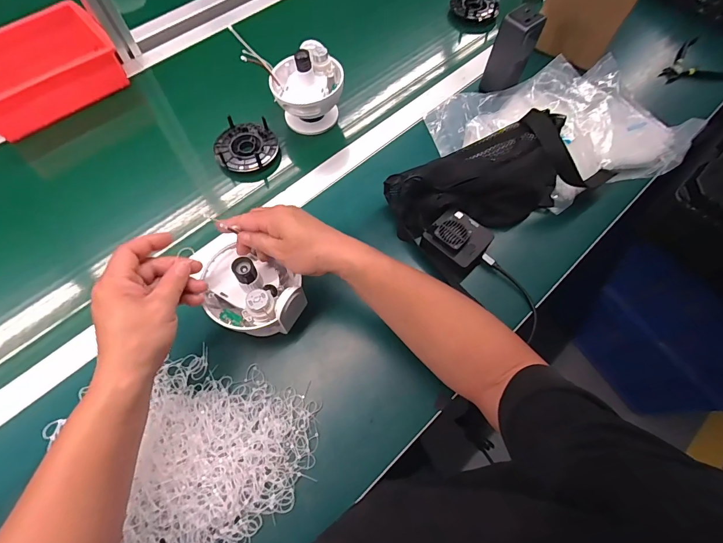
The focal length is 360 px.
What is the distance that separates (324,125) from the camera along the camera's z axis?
0.63 meters

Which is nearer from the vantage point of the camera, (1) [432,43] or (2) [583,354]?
(1) [432,43]

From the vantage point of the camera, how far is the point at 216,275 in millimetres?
429

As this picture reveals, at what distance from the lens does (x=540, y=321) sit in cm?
122.1

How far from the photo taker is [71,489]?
0.27 m

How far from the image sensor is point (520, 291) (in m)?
0.50

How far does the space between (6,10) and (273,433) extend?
1.21m

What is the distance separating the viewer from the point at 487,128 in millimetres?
567

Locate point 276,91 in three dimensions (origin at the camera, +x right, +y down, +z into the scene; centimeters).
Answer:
(-13.3, -27.9, 56.3)

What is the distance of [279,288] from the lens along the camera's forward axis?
0.43 meters

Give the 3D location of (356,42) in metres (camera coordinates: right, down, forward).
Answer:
(-0.011, -0.472, 0.751)

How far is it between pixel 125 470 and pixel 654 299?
1036 mm

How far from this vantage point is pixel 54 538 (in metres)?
0.26

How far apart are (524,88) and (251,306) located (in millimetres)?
559

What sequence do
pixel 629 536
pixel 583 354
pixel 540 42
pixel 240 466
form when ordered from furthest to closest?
pixel 583 354 → pixel 540 42 → pixel 240 466 → pixel 629 536

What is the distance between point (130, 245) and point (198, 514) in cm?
28.4

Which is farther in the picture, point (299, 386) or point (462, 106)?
point (462, 106)

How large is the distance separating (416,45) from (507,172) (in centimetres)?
38.5

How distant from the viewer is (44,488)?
0.862 ft

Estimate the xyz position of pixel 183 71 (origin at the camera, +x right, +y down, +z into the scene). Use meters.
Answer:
(-0.358, -0.401, 0.724)

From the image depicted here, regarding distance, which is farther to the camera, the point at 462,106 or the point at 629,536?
the point at 462,106

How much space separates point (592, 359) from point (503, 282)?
85.1 cm

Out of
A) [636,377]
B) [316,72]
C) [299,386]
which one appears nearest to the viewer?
[299,386]
